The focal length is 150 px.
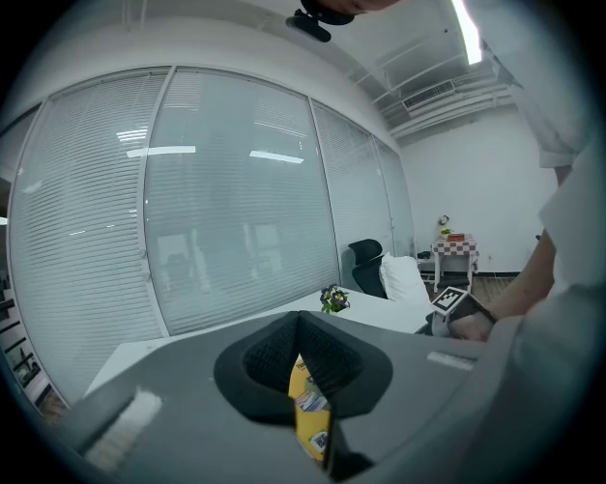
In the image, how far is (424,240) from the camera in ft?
7.24

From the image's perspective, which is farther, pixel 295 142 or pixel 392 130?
pixel 392 130

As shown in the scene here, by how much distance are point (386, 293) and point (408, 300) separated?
155mm

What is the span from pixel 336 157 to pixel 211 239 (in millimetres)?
1092

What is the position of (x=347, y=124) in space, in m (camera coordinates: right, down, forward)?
(0.475, -1.245, 1.253)

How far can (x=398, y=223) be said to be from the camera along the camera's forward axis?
5.959ft

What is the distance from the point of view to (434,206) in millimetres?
2024

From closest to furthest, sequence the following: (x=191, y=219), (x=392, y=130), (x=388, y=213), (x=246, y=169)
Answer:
(x=191, y=219) < (x=246, y=169) < (x=388, y=213) < (x=392, y=130)

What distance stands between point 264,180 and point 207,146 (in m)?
0.34

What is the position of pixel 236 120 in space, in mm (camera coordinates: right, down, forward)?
(-369, -678, 622)

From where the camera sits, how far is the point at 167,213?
0.46m

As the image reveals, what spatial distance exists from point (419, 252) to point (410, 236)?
0.48 meters

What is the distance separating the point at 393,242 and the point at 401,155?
1958mm

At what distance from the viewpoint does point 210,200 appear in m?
0.57

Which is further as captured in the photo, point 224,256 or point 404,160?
point 404,160

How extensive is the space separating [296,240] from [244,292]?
1.293ft

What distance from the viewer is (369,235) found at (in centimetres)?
131.1

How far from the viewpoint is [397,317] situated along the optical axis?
46.0cm

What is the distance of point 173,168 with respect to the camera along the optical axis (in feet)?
1.53

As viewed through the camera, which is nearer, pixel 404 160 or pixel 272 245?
pixel 272 245

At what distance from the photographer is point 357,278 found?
0.89 m

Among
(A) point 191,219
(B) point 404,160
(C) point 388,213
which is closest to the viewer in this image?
(A) point 191,219

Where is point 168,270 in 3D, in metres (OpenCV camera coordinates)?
(-0.543, 0.116, 0.460)
